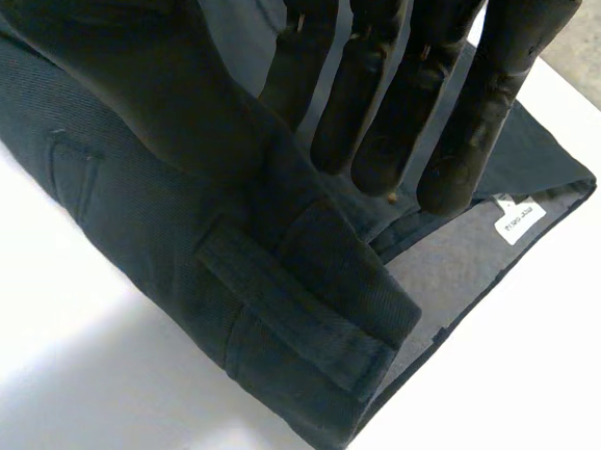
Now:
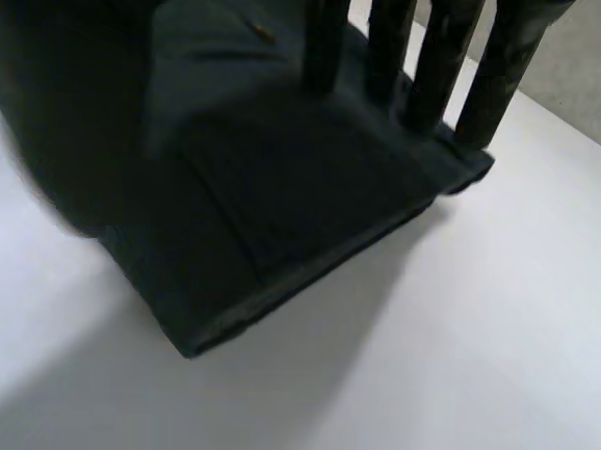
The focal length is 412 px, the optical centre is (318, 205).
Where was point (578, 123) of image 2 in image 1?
out of view
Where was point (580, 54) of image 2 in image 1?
out of view
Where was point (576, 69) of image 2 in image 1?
out of view
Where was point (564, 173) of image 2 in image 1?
out of view
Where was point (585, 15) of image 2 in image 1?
out of view
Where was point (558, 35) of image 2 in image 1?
out of view
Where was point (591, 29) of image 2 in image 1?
out of view
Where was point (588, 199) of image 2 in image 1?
out of view
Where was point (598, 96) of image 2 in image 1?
out of view
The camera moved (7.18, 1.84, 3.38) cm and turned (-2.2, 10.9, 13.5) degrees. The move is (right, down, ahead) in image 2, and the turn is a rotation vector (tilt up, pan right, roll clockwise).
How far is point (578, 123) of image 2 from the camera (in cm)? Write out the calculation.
Match in image 1: out of view, so can't triangulate
Depth ~ 60.0 cm
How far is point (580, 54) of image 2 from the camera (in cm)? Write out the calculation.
Match in image 1: out of view, so can't triangulate
Depth ~ 56.3 cm
